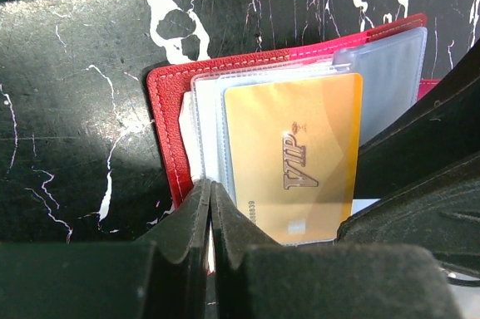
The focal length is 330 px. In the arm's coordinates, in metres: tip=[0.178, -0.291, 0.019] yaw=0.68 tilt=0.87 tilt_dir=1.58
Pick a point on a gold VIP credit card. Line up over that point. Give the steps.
Gold VIP credit card: pixel (294, 155)
Where the gripper would land: (202, 186)
Gap right in the picture ≈ 0.024 m
Gap up in the picture ≈ 0.019 m
Picture right, in the arm's axes = (cos(yaw), sin(yaw)) = (cos(0.68), sin(0.68)) = (0.778, 0.629)
Picture up, in the arm's axes = (-sin(yaw), cos(yaw)) = (-0.629, 0.778)
Move = gap right · picture right + gap up · picture up = 0.024 · (0.778, 0.629) + 0.019 · (-0.629, 0.778) = (0.007, 0.030) m
New position = tip + move = (0.178, -0.291) + (0.007, 0.030) = (0.185, -0.261) m
Length of the move = √(0.007² + 0.030²) = 0.031 m
Lined up to begin with (within 0.02 m)? 0.031 ≥ 0.02, so no
